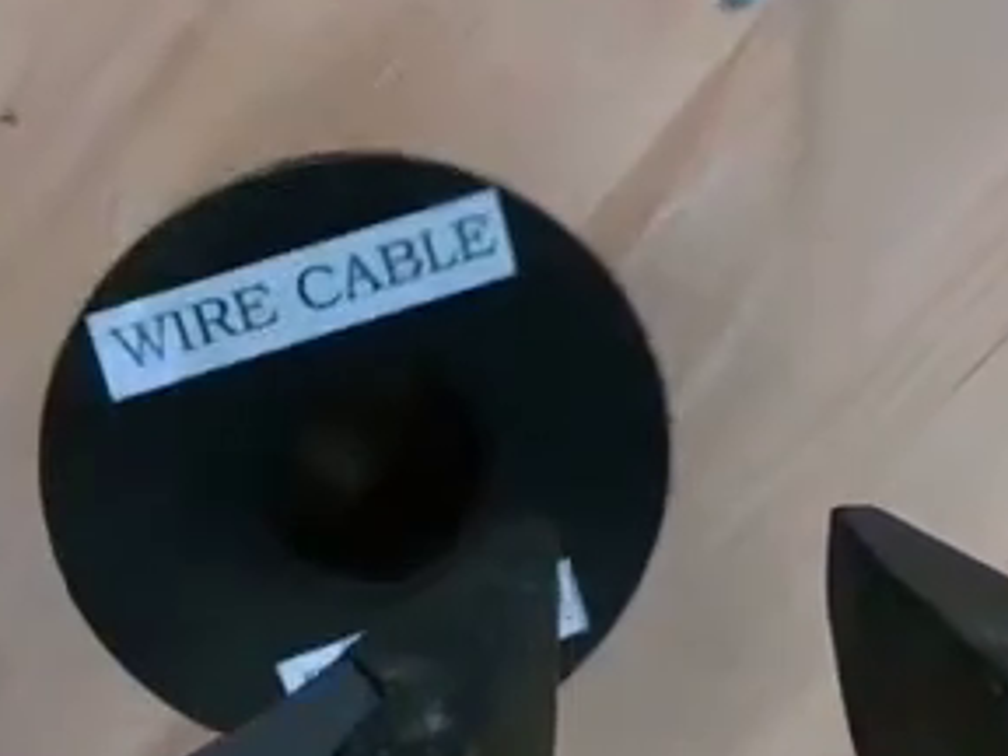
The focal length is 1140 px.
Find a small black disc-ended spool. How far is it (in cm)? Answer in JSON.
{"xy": [355, 376], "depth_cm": 12.2}
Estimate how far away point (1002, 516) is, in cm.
17.9
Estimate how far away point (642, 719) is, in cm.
17.4
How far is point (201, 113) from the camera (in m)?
0.145
